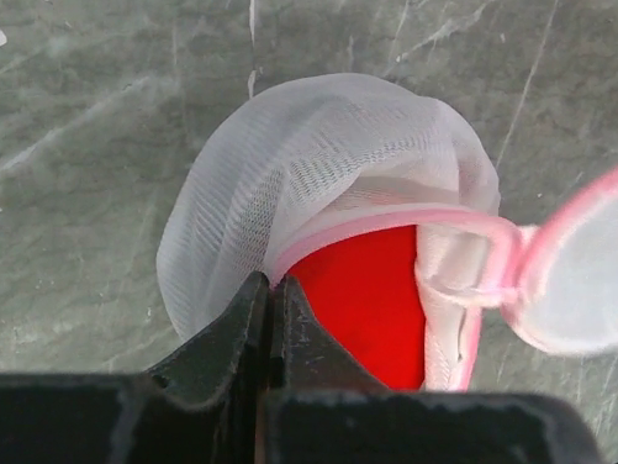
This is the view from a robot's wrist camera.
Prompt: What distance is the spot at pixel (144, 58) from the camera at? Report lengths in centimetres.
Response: 21.7

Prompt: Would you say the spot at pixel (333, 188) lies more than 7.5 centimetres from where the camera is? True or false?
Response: True

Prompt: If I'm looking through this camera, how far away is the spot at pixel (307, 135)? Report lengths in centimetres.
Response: 15.6

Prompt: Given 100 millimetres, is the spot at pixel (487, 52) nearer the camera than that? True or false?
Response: False

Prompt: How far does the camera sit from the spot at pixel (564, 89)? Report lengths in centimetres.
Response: 35.0

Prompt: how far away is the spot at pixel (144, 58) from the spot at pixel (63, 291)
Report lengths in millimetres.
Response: 103

